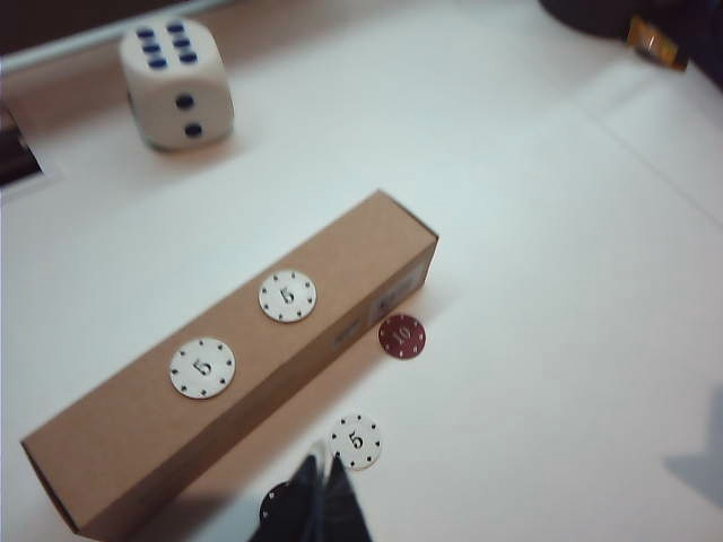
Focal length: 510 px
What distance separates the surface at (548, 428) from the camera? About 39.2 centimeters.
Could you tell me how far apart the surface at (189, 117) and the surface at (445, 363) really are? I get 31.0 centimeters.
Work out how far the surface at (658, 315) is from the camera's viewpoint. About 45.4 centimeters from the camera.
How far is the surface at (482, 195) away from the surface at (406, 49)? Best guess: 22.2 centimeters.
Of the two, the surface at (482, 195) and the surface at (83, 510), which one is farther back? The farther one is the surface at (482, 195).
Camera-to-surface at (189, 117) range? Maybe 46.0 centimeters.
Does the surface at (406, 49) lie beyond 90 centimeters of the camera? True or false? false
